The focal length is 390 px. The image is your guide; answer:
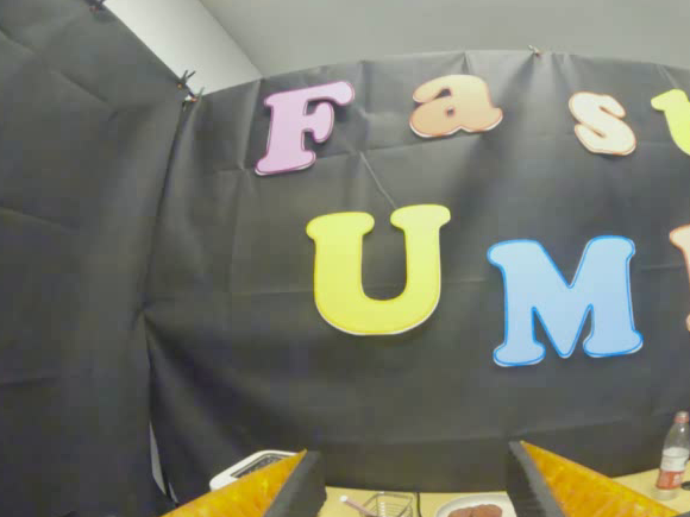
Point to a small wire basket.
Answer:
[387, 505]

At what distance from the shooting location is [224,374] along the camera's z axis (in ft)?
2.884

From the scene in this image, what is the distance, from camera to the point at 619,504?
0.063 meters

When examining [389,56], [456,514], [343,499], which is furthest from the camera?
[389,56]

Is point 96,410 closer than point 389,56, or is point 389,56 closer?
point 96,410

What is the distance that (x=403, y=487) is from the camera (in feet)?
2.339

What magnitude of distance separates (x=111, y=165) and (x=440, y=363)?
43.36 inches

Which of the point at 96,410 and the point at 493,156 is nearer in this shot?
the point at 96,410

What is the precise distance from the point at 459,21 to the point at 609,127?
177.1 centimetres

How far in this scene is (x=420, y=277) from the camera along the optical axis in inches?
33.19

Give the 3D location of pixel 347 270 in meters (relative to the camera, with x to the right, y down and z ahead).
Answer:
(0.006, 0.031, 0.888)

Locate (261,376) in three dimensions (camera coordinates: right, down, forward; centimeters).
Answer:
(-20.9, 31.4, 85.9)

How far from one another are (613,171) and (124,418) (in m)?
1.472

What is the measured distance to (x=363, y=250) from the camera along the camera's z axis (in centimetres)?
90.3

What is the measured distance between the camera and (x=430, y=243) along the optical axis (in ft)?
2.828

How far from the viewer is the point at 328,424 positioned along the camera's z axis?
795 mm

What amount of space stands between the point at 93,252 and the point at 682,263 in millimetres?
1524

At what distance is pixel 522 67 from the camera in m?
1.008
